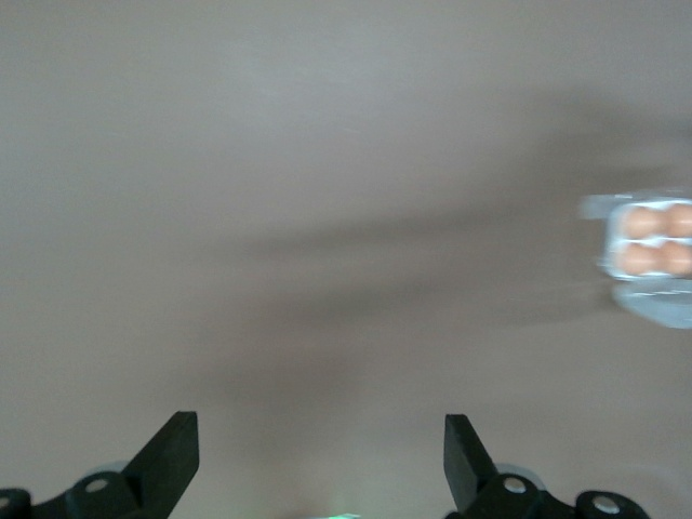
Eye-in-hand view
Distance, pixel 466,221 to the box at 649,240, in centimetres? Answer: I get 22.2 centimetres.
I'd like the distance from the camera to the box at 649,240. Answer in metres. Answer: Somewhere near 0.510 metres.
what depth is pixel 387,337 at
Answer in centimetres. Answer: About 57.1 centimetres.
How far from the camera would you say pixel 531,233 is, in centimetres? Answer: Somewhere near 54.0 centimetres.
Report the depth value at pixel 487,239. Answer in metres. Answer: That's 0.540 metres.
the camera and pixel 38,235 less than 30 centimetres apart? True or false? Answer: False.
